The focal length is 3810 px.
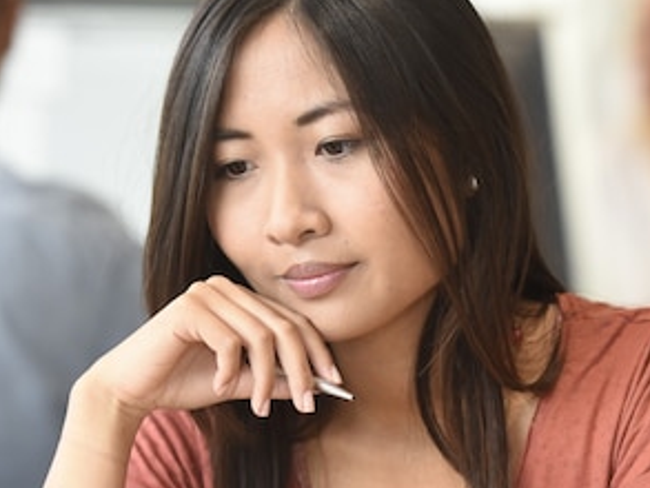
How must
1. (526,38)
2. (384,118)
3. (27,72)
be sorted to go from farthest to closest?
(27,72), (526,38), (384,118)

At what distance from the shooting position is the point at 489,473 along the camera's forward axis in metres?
2.34

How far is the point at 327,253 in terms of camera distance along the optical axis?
2228mm

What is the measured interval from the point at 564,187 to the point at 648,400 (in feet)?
8.92

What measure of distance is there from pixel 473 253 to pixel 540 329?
0.12 metres

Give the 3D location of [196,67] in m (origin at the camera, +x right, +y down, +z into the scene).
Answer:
(-0.08, -0.10, 2.25)

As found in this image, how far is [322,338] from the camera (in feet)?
7.50

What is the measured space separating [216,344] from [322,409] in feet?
0.79

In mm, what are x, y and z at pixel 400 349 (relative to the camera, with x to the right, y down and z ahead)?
(48, 67, 2419)

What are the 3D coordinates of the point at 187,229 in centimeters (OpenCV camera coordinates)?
(-8, -1, 227)

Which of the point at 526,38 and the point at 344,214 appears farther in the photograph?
the point at 526,38

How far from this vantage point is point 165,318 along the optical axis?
7.42ft

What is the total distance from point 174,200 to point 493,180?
0.20 metres

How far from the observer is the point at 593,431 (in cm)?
235

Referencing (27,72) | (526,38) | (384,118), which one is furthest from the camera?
(27,72)

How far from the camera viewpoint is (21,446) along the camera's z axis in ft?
13.5

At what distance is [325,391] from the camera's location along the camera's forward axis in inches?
90.7

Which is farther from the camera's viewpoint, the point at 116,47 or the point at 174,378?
the point at 116,47

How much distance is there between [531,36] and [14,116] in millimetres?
1462

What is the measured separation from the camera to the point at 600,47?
1007cm

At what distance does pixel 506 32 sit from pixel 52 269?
0.58m

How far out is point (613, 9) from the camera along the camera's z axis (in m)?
10.0

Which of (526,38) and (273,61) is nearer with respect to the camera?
(273,61)
